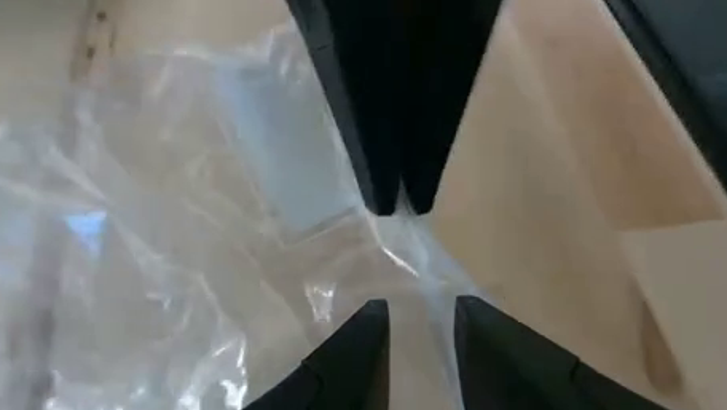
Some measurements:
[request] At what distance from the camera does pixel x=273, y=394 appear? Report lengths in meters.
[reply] 0.063 m.
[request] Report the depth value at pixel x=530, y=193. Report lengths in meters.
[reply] 0.183 m.
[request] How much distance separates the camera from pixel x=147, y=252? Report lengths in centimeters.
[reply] 15.7 cm.
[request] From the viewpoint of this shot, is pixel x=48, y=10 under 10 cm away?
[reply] No.
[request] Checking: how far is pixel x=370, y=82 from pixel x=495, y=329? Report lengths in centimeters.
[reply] 5.0 cm.
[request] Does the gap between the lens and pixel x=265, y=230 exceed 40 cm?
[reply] No.
